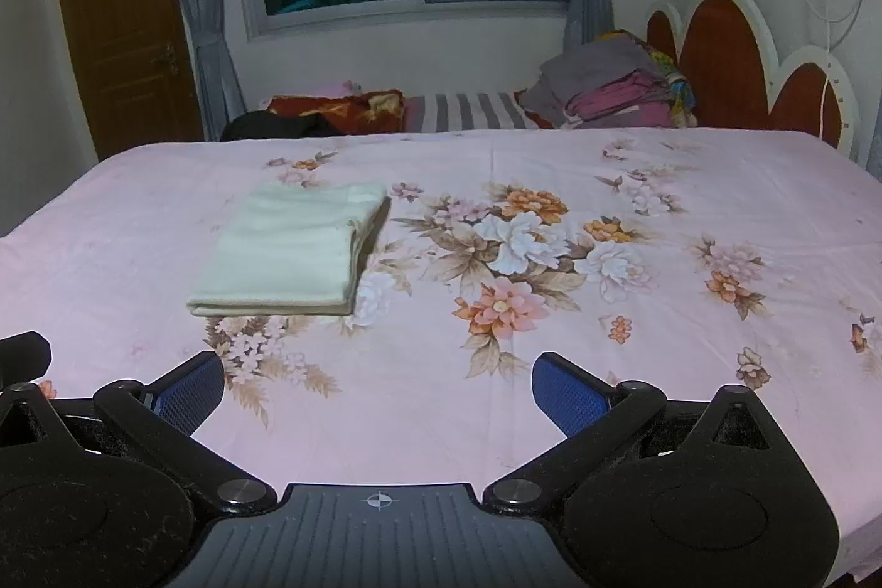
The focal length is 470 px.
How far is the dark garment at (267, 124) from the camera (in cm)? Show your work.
True span ≈ 36.3 cm
Endpoints: (226, 126), (329, 122)
Apparent span = √((329 − 226)² + (126 − 122)²) = 103 px
Depth = focal length × true span / apparent span = 470 × 36.3 / 103 = 165.6 cm
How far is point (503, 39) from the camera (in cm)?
210.1
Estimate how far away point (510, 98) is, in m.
2.110
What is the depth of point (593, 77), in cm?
163.5
